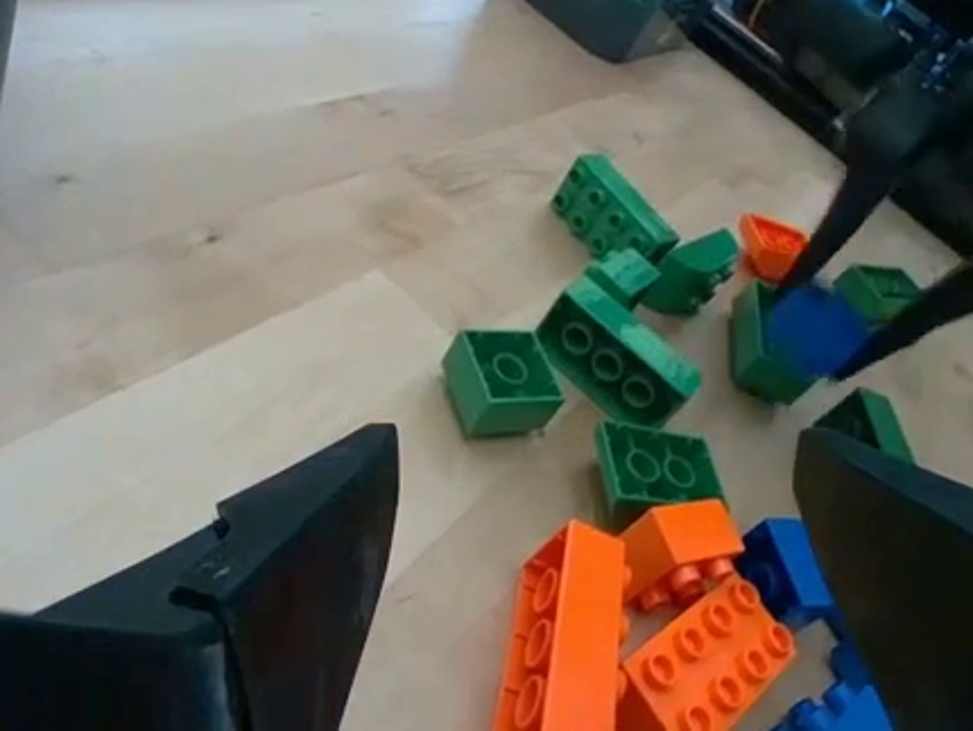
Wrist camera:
To make the orange block near (569, 623)'s bounding box enclose the small blue block near (815, 324) as well, do you extend it on the left or right side?
right

If the gripper drifted off the orange block near (569, 623) and ended up over the small blue block near (815, 324), which way did it drift, left or right?
right

